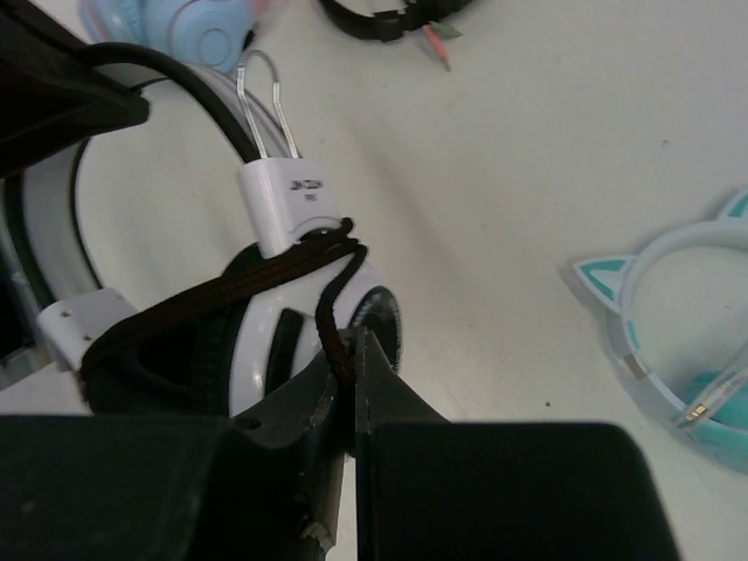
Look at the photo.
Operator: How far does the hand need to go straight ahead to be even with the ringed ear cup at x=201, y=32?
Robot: about 13.2 in
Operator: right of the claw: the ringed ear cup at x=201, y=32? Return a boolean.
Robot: false
